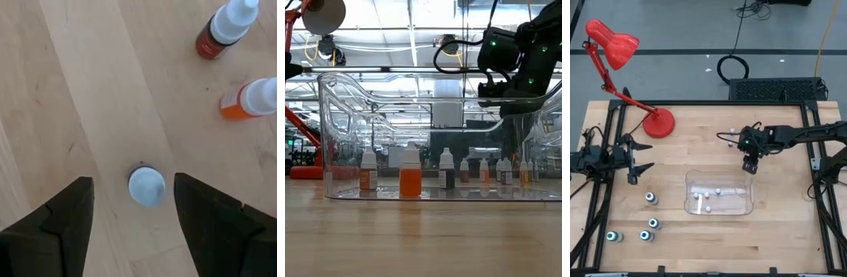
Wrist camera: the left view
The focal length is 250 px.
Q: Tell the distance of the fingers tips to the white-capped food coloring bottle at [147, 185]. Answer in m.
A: Roughly 0.008 meters.
